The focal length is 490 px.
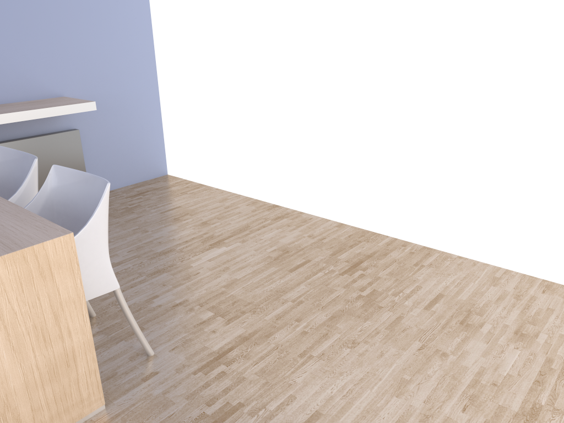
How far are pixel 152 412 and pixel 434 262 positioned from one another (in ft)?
5.94

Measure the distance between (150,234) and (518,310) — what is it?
2303 millimetres

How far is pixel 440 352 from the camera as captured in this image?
6.91 feet

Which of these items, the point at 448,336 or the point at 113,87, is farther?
the point at 113,87

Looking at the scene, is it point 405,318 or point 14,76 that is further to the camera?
point 14,76

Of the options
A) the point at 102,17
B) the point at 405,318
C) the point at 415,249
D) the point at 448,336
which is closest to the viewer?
the point at 448,336

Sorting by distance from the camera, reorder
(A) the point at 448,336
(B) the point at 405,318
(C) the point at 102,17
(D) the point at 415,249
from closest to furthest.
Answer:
(A) the point at 448,336
(B) the point at 405,318
(D) the point at 415,249
(C) the point at 102,17

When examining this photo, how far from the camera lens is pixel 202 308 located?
8.10ft

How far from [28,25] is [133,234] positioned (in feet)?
5.53

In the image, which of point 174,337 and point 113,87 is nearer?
point 174,337

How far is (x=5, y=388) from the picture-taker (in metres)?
1.52

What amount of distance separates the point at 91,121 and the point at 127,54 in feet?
2.14

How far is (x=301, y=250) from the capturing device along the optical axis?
3.07 meters

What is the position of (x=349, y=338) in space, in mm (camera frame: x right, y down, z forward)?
(305, 574, 2209)

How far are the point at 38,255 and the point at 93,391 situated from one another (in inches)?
23.1

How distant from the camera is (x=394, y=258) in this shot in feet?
9.67

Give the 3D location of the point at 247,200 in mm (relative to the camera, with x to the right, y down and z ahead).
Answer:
(-284, -87, 3968)

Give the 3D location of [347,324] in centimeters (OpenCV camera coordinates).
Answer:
(31, 53, 231)

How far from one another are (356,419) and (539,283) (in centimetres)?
147

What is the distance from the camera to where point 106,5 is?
3.89 metres

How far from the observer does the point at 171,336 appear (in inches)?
88.6

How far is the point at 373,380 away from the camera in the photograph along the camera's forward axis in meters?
1.94

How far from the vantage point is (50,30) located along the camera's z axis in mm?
3608
